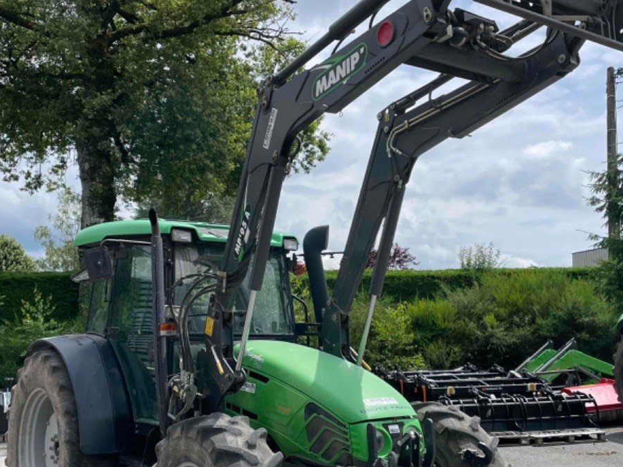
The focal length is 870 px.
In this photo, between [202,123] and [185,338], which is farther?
[202,123]

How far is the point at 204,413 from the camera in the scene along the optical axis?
5250 mm

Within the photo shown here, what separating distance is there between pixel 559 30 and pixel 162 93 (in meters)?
15.6

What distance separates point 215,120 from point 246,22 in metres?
2.99

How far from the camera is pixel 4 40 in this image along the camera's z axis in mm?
19771

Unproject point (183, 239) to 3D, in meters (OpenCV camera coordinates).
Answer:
(-0.85, 0.04, 5.80)

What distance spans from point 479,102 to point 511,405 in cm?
721

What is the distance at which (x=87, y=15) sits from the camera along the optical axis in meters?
18.2

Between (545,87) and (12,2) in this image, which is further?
(12,2)

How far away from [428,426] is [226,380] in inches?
47.4

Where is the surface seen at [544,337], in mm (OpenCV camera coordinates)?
(4527, 2026, 16954)

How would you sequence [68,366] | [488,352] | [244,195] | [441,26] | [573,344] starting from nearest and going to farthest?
[441,26], [244,195], [68,366], [573,344], [488,352]

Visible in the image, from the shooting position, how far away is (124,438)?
5857 mm

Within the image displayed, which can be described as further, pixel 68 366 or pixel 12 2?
pixel 12 2

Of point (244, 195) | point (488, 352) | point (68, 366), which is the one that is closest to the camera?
point (244, 195)

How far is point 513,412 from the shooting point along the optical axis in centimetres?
1132

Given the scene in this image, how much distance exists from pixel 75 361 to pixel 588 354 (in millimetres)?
12946

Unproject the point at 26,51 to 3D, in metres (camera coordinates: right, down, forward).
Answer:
(-6.39, -4.06, 19.58)

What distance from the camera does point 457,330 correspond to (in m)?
17.2

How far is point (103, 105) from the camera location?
61.4ft

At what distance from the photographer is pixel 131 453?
5947 millimetres

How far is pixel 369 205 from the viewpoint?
5.58 meters

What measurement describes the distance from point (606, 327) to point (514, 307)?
1770mm
